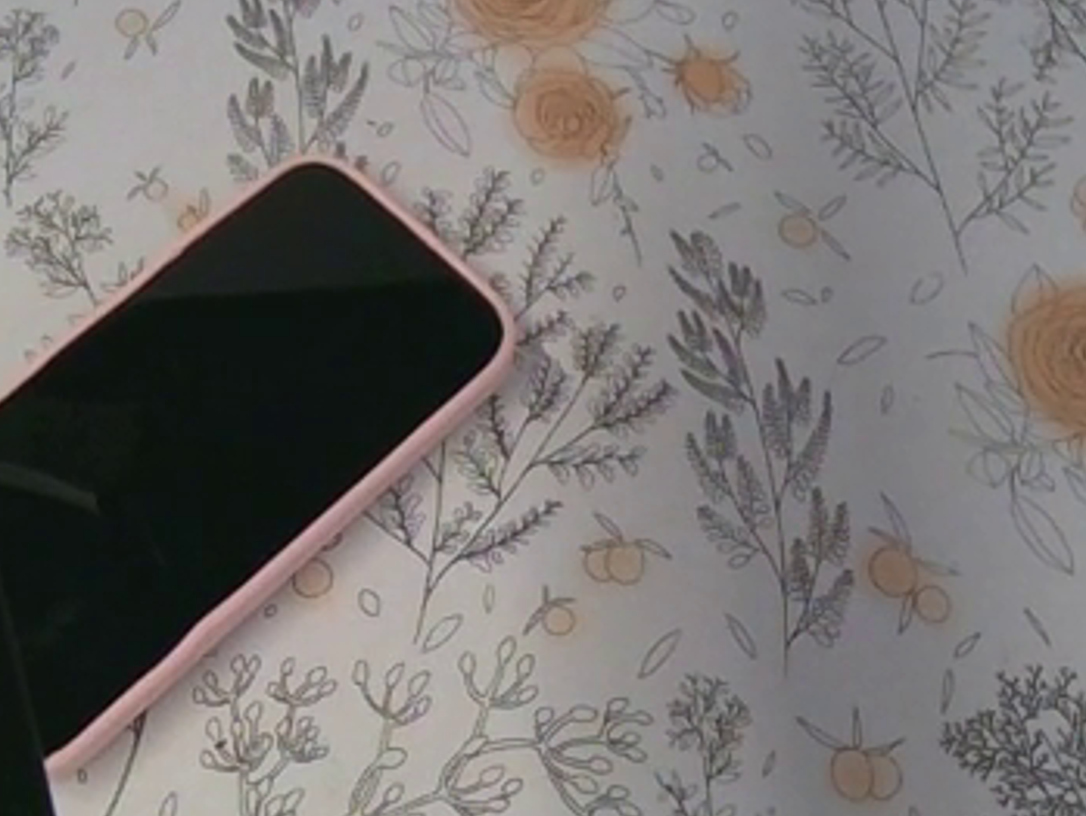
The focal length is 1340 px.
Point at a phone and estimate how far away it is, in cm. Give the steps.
Location: (253, 390)
Edges: (85, 324), (301, 561)
Span in the image = √((301 - 85)² + (561 - 324)²) = 321 px
Actual span ≈ 7.5 cm
Distance from the camera = focal length × actual span / span in the image = 1340 × 7.5 / 321 = 31.3 cm
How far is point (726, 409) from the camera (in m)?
0.313
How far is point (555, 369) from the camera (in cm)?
31.6
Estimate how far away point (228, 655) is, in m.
0.292
